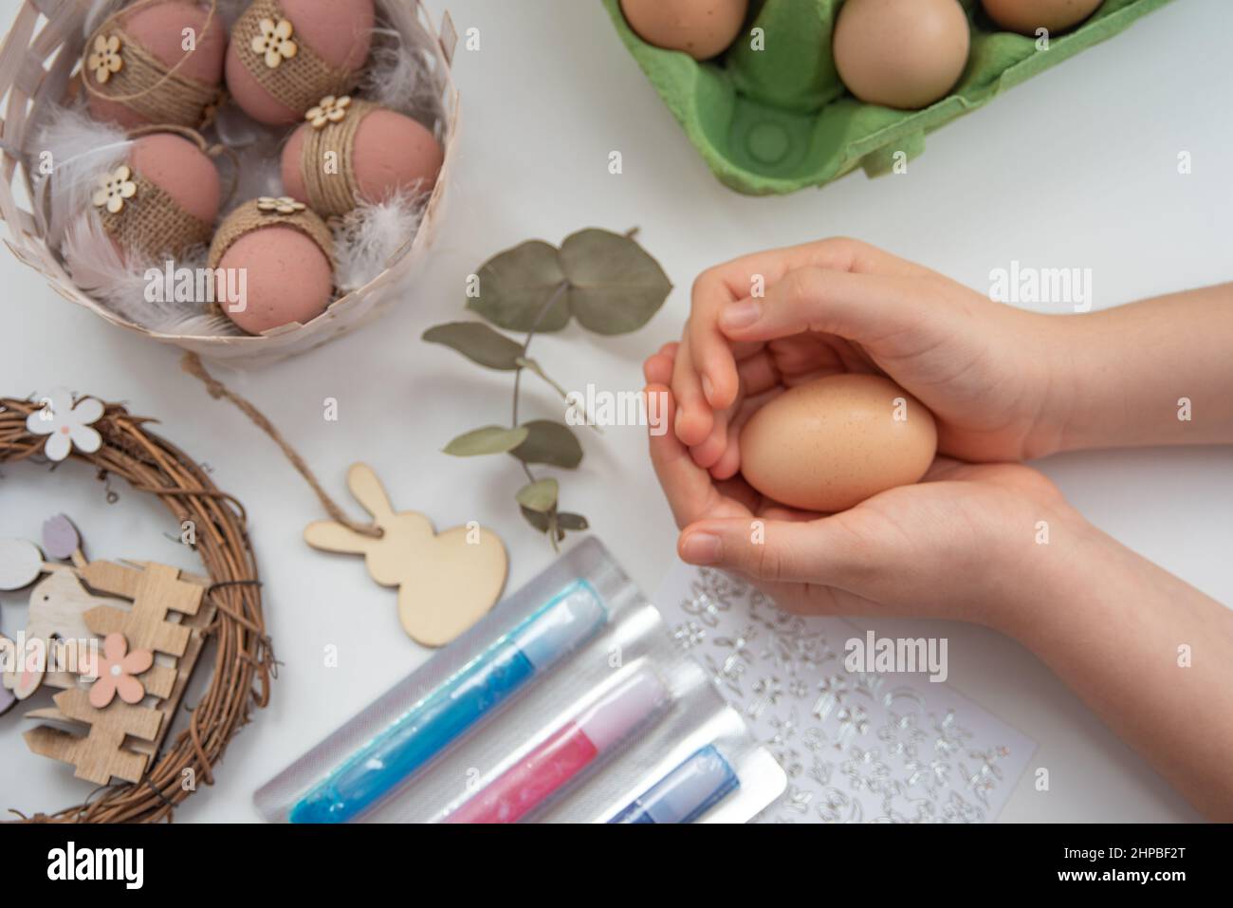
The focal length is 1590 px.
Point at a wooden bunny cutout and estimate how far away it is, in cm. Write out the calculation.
Position in the image: (420, 563)
Endpoints: (317, 521), (489, 607)
Size in the image = √((489 − 317)² + (607 − 521)²) = 192 px
Real size ≈ 6.0 cm
Distance from the camera = focal length × real size / size in the image = 1590 × 6.0 / 192 = 49.7 cm
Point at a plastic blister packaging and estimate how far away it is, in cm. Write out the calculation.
Position in the image: (541, 723)
Endpoints: (255, 797), (722, 697)
Size in the image = √((722 − 255)² + (797 − 697)²) = 478 px
Real size ≈ 14.6 cm
Distance from the camera = focal length × real size / size in the image = 1590 × 14.6 / 478 = 48.6 cm
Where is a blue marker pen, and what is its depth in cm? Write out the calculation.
Position in the image: (455, 706)
Endpoints: (292, 822), (598, 595)
Size in the image = √((598 − 292)² + (822 − 595)²) = 381 px
Real size ≈ 11.5 cm
Distance from the camera = focal length × real size / size in the image = 1590 × 11.5 / 381 = 48.0 cm
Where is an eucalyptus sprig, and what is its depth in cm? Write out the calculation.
Position in the image: (546, 307)
Endpoints: (524, 517), (580, 231)
Size in the image = √((580 − 524)² + (517 − 231)²) = 291 px
Real size ≈ 9.1 cm
Distance from the camera = focal length × real size / size in the image = 1590 × 9.1 / 291 = 49.7 cm
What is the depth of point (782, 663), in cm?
49.4
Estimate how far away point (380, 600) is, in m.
0.50
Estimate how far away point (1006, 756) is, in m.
0.49
